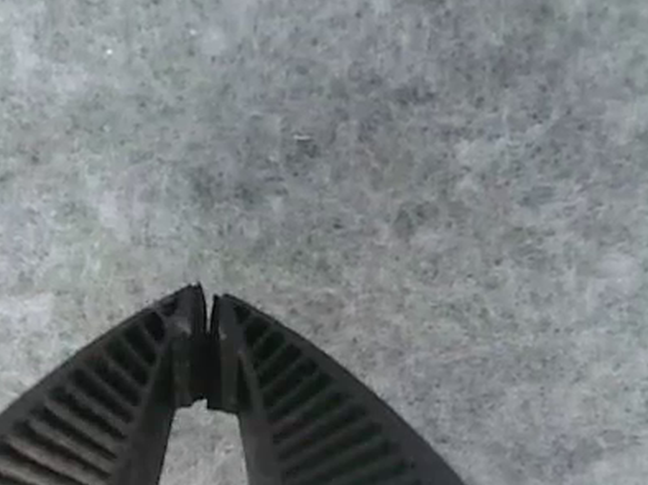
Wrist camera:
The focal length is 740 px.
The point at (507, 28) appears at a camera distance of 0.135 meters.
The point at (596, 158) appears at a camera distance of 0.143 meters.
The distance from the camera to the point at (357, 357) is 0.146 meters.
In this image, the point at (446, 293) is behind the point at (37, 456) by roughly 0.058 meters.
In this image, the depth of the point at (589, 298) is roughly 0.150 meters.
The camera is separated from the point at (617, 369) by 0.154 meters.
